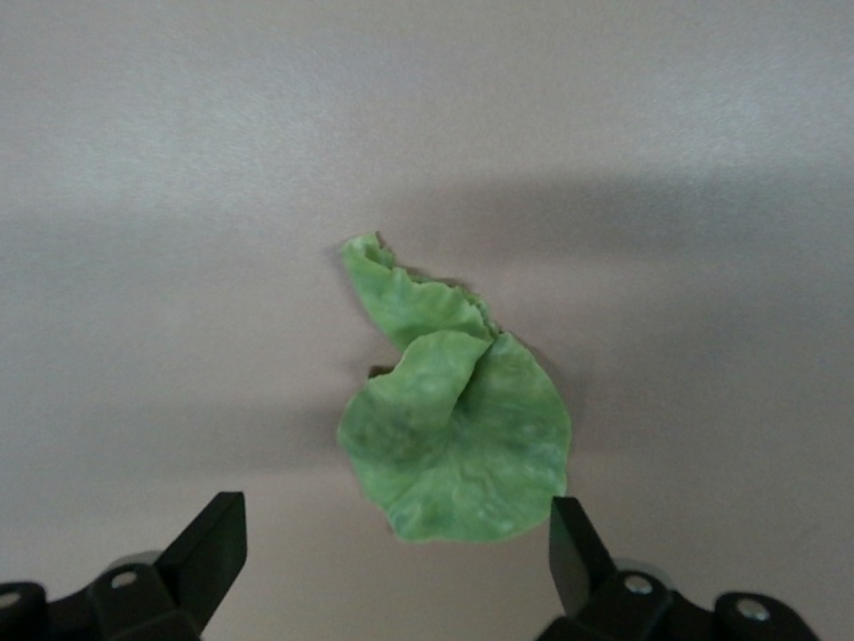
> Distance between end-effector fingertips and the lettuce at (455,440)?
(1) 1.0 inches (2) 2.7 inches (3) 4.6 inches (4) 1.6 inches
2
